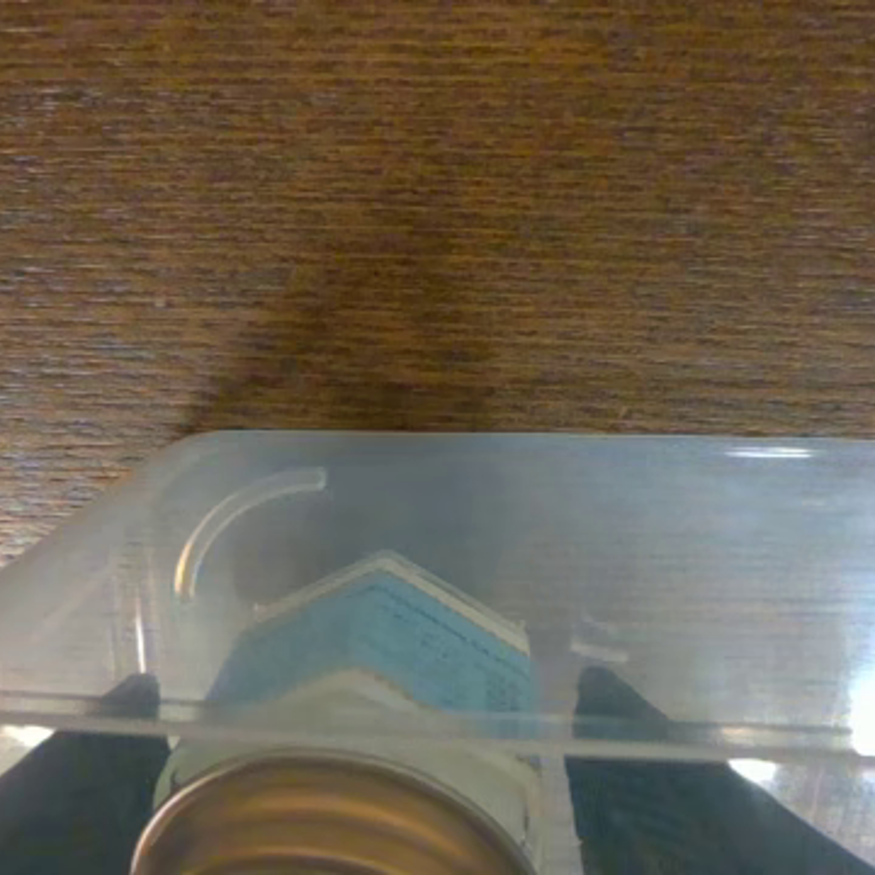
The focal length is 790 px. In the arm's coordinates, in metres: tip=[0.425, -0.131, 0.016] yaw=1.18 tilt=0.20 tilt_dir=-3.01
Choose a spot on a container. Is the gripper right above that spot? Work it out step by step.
Container: pixel (837, 616)
Going straight down, the gripper lands at: (387, 620)
Error right in the picture ≈ 0.063 m
Error up in the picture ≈ 0.005 m
Picture right, in the arm's axes = (cos(yaw), sin(yaw)) = (cos(1.18), sin(1.18)) = (0.381, 0.925)
Picture up, in the arm's axes = (-sin(yaw), cos(yaw)) = (-0.925, 0.381)
Move = error right × picture right + error up × picture up = 0.063 × (0.381, 0.925) + 0.005 × (-0.925, 0.381) = (0.019, 0.060) m
Target = tip + move = (0.425, -0.131) + (0.019, 0.060) = (0.444, -0.071) m
Distance to move = √(0.019² + 0.060²) = 0.063 m
Lined up (within 0.02 m)? 0.063 ≥ 0.02, so no
